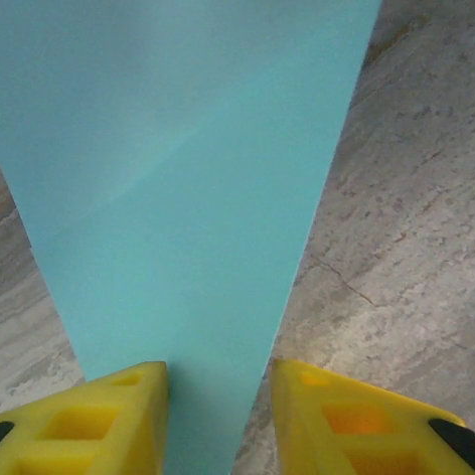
How far above or below the gripper's pointing line does the cyan-blue paper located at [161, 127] sit in the in-hand camera?
Moving 51 mm up aligns it.

How far is the cyan-blue paper laterally from where the fingertips are?
About 16 mm left.

